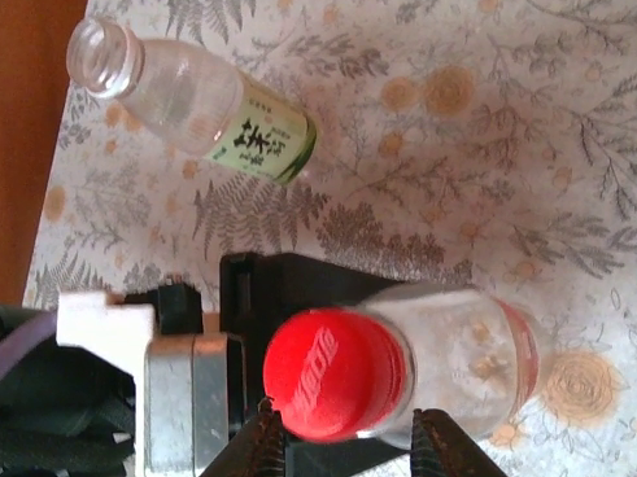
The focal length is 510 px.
lateral delta fingertips to the green-labelled bottle
Use centimeters.
For the green-labelled bottle: 8.5 centimetres to the left.
how far to the red cap from the fingertips
Use centimeters.
roughly 1.6 centimetres
Please estimate how far the green-labelled bottle lies ahead of the gripper tips along its pointing axis. Use centimeters.
Roughly 24.0 centimetres ahead of the tips.
Going by the picture from the wrist, should the gripper shift up or shift down to point at the green-labelled bottle?
Direction: up.
